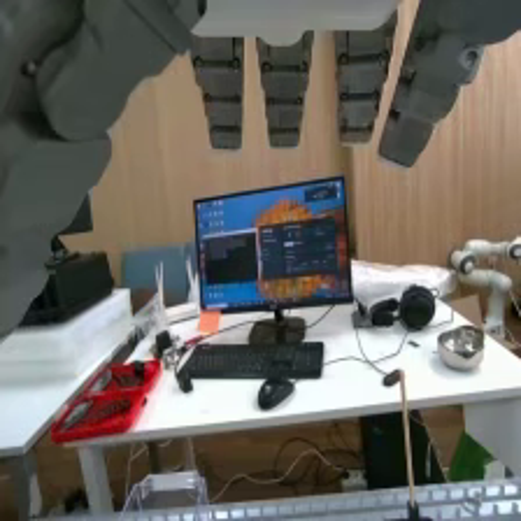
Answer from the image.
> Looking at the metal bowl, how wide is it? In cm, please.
11.0 centimetres
